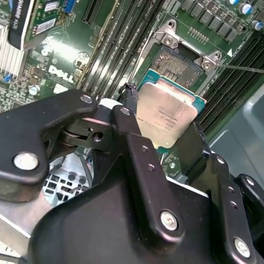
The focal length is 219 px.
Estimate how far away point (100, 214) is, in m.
0.063
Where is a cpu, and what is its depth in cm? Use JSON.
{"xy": [167, 110], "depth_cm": 14.9}
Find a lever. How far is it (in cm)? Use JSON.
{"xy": [247, 69], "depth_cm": 21.9}
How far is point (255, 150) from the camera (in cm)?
21.0
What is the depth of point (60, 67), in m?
0.223
